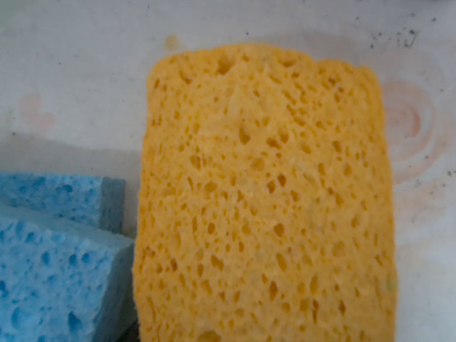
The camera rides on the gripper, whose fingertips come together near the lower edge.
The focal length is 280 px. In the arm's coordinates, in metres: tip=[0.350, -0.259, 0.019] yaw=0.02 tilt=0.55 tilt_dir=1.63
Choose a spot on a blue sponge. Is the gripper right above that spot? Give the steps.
Blue sponge: at (0, 284)
Spot straight below the gripper: (251, 338)
Offset right in the image: about -0.068 m
Offset up in the image: about 0.023 m
Image right, in the arm's axes = (cos(yaw), sin(yaw)) = (cos(0.02), sin(0.02)) = (1.000, 0.020)
Image up, in the arm's axes = (-sin(yaw), cos(yaw)) = (-0.020, 1.000)
Move = offset right * image right + offset up * image up = -0.068 * (1.000, 0.020) + 0.023 * (-0.020, 1.000) = (-0.068, 0.022) m
Target = tip + move = (0.350, -0.259) + (-0.068, 0.022) = (0.282, -0.237) m
Distance to move = sqrt((-0.068)^2 + 0.022^2) = 0.071 m
Lined up (within 0.02 m)? 0.071 >= 0.02, so no
